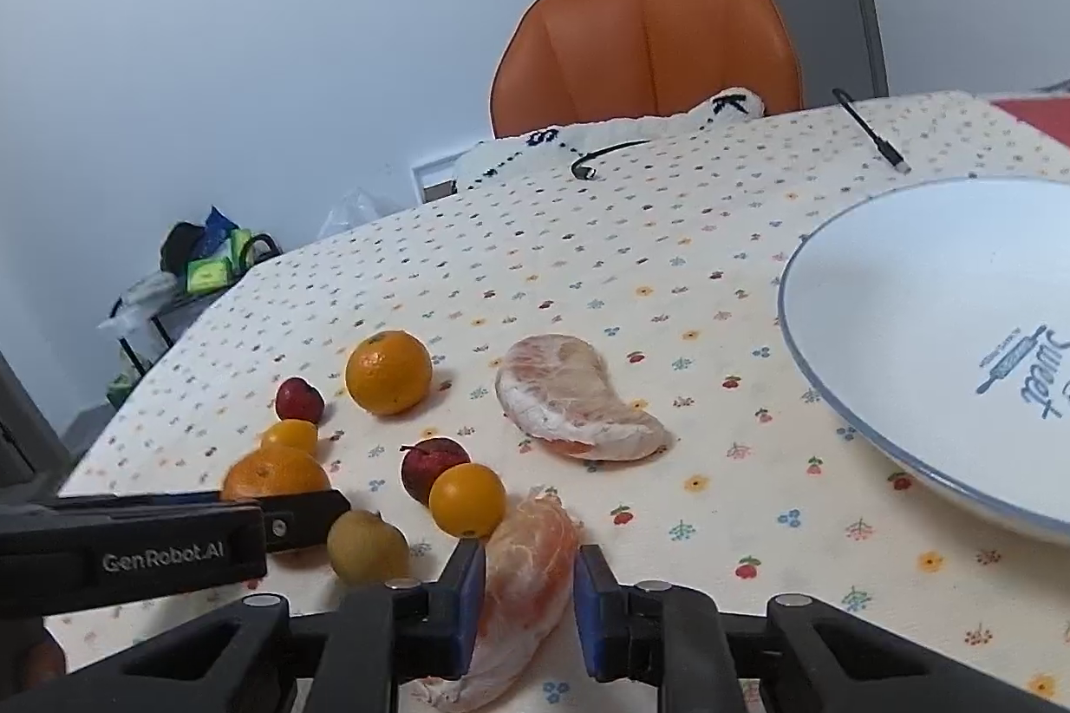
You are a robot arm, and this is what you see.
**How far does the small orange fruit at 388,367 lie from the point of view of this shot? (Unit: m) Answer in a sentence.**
The range from the camera to the small orange fruit at 388,367 is 0.280 meters.

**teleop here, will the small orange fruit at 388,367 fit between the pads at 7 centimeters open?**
Yes.

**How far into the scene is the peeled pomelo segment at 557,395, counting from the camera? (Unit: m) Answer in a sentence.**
The peeled pomelo segment at 557,395 appears at a camera distance of 0.237 meters.

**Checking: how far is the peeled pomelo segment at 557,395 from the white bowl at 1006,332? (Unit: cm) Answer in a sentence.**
Measured in 3D, the distance from the peeled pomelo segment at 557,395 to the white bowl at 1006,332 is 17.8 centimeters.

